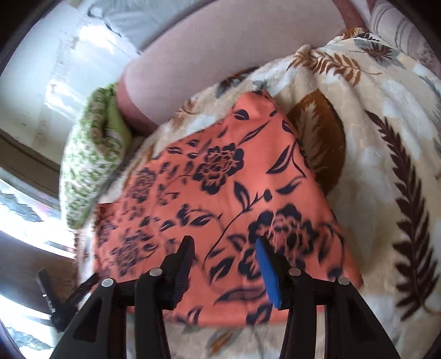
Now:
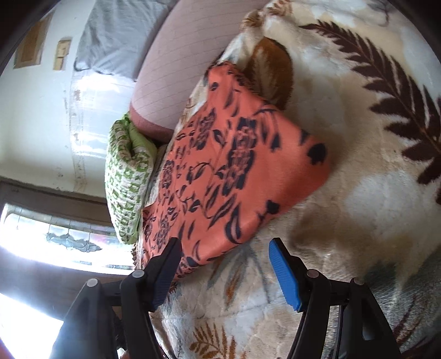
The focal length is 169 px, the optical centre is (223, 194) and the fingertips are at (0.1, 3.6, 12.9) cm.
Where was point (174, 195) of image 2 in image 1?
[151, 220]
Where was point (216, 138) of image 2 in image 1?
[237, 193]
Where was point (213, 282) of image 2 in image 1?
[192, 331]
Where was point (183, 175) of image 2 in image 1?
[173, 208]
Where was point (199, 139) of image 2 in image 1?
[202, 172]
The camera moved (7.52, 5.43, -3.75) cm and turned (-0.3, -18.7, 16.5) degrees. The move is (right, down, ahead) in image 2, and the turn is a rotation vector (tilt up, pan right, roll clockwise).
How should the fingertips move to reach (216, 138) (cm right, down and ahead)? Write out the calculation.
Same point in image 1: (237, 193)
Lens distortion: small
Without the rotation = (237, 193) rotated by (0.3, 18.7, -16.5) degrees = (294, 179)
Shift in x = 294 − 216 = 78 px
Pixels from centre = 294 − 223 = 71 px
Depth = (focal length × move right − pixels from centre × move ahead) ÷ shift = (169 × 7.52 − 71 × (-3.75)) ÷ 78 = (1270.88 − (-266.25)) ÷ 78 = 1537.13 ÷ 78 = 19.7 cm
Right of the camera ≈ -0.9 cm
Down from the camera ≈ -6.7 cm
From the fingertips = (right, down, depth) − fingertips = (-0.9, -6.7, 19.7) − (0.1, 3.6, 12.9) = (-1.0, -10.3, 6.8) cm
If I closed now, would that point be between the fingertips? no
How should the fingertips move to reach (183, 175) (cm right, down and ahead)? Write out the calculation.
Same point in image 1: (173, 208)
Lens distortion: small
Without the rotation = (173, 208) rotated by (0.3, 18.7, -16.5) degrees = (234, 212)
Shift in x = 234 − 183 = 51 px
Pixels from centre = 234 − 223 = 11 px
Depth = (focal length × move right − pixels from centre × move ahead) ÷ shift = (169 × 7.52 − 11 × (-3.75)) ÷ 51 = (1270.88 − (-41.25)) ÷ 51 = 1312.13 ÷ 51 = 25.7 cm
Right of the camera = (x − centre x) × depth ÷ focal length = (183 − 223) × 25.7 ÷ 169 = -6.1 cm
Down from the camera = (y − centre y) × depth ÷ focal length = (175 − 194) × 25.7 ÷ 169 = -2.9 cm
From the fingertips = (right, down, depth) − fingertips = (-6.1, -2.9, 25.7) − (0.1, 3.6, 12.9) = (-6.2, -6.5, 12.8) cm
If I closed now, would that point be between the fingertips? no
